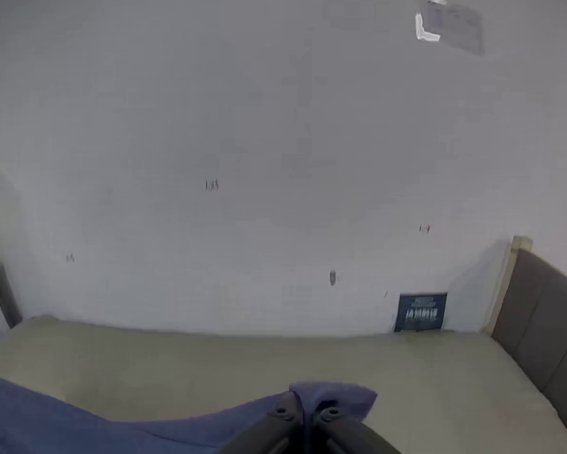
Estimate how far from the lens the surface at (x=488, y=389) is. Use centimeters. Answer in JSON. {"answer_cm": 46.3}
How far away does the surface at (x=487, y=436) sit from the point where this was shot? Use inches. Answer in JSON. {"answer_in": 13.3}
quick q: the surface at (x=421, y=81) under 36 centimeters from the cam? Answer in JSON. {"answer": false}
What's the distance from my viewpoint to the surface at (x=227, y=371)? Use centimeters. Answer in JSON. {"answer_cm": 65.7}
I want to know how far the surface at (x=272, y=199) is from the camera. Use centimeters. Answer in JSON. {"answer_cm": 74.0}
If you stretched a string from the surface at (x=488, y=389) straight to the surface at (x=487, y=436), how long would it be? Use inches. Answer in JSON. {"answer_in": 6.1}
